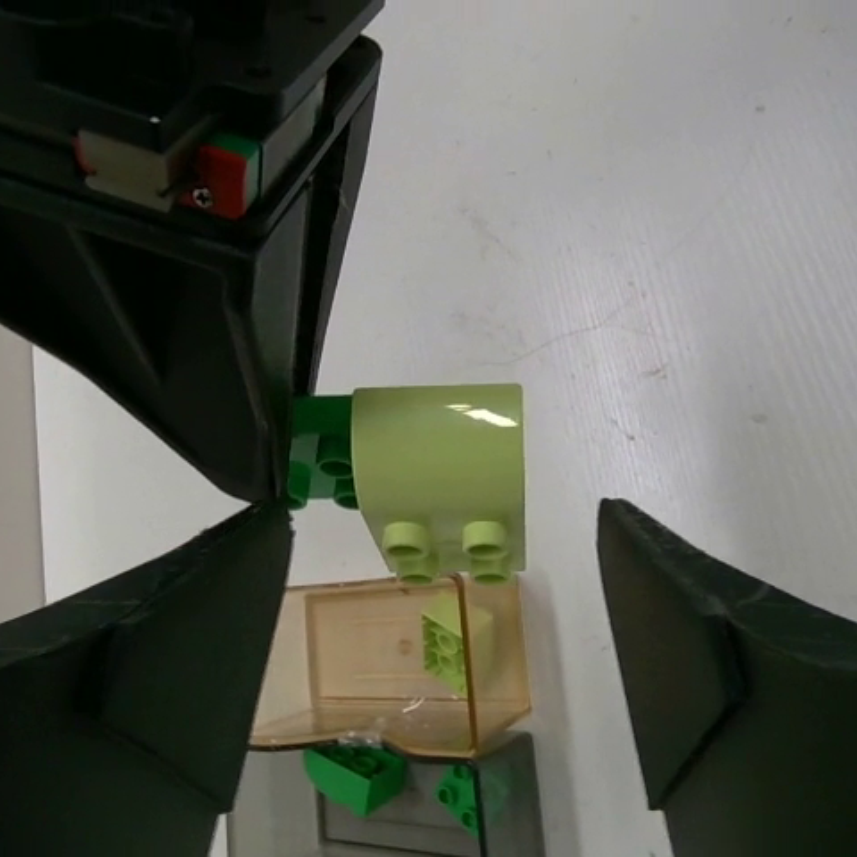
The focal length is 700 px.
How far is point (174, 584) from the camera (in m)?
0.097
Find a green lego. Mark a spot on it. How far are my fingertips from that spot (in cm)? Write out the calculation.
Where the fingertips would meet: at (438, 514), depth ≈ 14.9 cm
Green lego: at (359, 777), depth ≈ 36.5 cm
Ahead = object depth − fingertip depth = 36.5 − 14.9 = 21.6 cm
Right of the fingertips ≈ -5.0 cm
Down from the fingertips ≈ 16.2 cm
Distance = √(ahead² + right² + down²) = √(21.6² + (-5.0)² + 16.2²) = 27.5 cm
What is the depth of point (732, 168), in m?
0.335
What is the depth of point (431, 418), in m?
0.128
